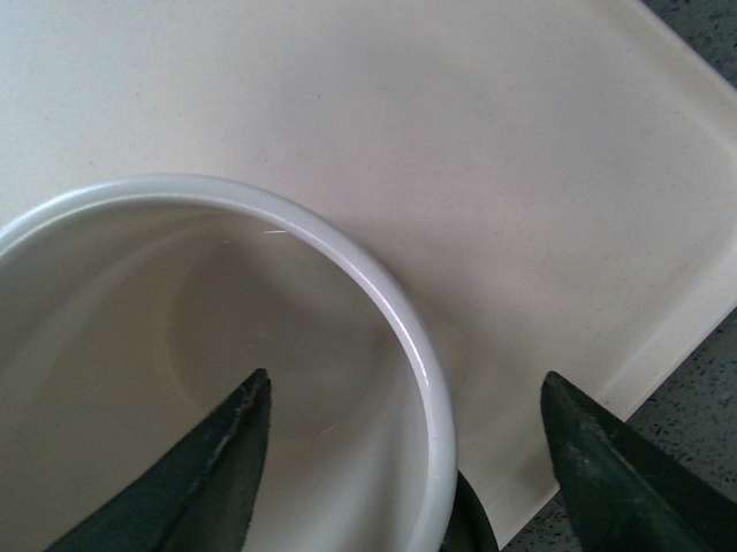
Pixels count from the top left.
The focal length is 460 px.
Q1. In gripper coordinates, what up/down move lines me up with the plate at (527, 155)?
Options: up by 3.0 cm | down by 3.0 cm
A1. up by 3.0 cm

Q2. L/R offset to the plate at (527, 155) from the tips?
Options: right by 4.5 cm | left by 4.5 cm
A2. right by 4.5 cm

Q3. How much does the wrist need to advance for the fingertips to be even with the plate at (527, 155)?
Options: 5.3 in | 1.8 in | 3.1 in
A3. 3.1 in

